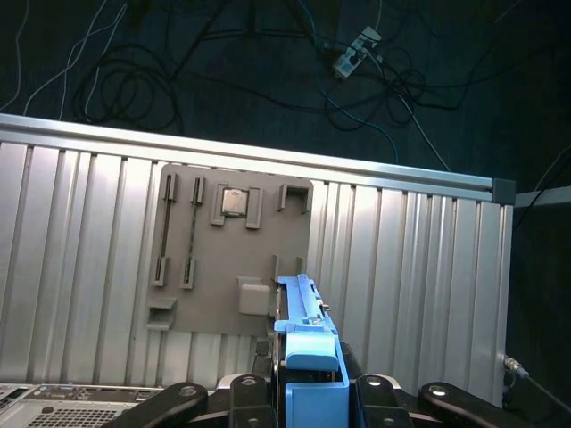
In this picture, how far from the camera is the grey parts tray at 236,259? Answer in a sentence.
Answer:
The grey parts tray at 236,259 sits about 474 millimeters away.
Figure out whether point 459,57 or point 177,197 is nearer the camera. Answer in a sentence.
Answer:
It looks like point 177,197 is nearer.
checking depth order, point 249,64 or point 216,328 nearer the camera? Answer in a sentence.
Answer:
Point 216,328 is closest.
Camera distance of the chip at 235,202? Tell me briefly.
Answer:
471 millimeters from the camera.
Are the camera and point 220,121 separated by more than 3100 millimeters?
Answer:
No
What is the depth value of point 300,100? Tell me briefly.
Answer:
1355 millimeters.
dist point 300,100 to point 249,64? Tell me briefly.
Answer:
Close to 234 millimeters.
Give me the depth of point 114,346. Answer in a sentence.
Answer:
The camera is 457 millimeters from point 114,346.
